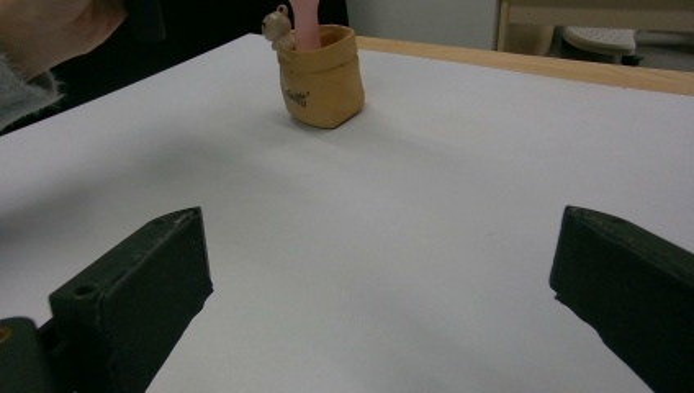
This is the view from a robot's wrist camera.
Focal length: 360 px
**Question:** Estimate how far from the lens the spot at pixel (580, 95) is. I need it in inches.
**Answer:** Around 12.6 in

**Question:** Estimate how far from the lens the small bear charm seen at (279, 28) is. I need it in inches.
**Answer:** Around 12.3 in

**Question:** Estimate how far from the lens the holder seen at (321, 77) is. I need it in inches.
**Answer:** Around 12.4 in

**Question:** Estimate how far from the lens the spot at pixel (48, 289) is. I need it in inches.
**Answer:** Around 9.6 in

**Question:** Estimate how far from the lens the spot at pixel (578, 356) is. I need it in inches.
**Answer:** Around 6.1 in

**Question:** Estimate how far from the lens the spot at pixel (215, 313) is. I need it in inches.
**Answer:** Around 8.1 in

